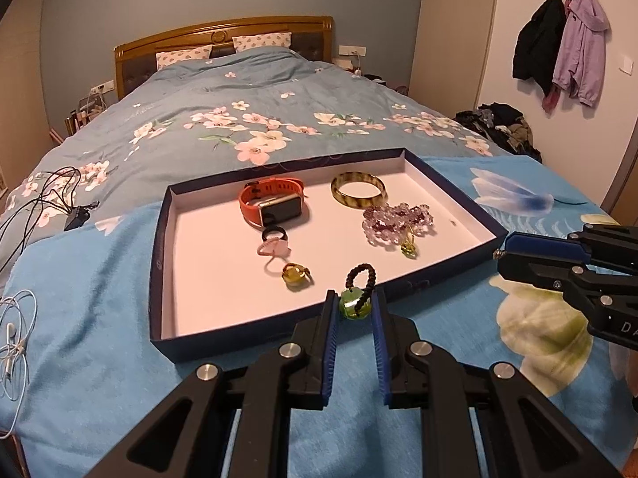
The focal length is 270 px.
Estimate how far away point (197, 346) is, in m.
0.134
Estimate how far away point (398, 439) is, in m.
0.121
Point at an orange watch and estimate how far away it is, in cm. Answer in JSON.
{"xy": [270, 188], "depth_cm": 28.4}
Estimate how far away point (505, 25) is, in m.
1.265
